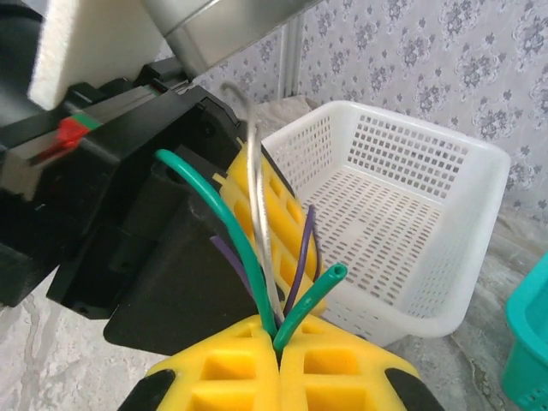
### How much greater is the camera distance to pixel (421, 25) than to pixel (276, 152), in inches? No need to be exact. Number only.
5

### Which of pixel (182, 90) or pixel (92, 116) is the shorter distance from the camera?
pixel (92, 116)

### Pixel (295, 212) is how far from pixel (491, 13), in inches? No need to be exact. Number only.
21

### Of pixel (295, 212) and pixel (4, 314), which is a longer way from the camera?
pixel (4, 314)

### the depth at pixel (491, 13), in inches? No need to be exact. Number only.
19

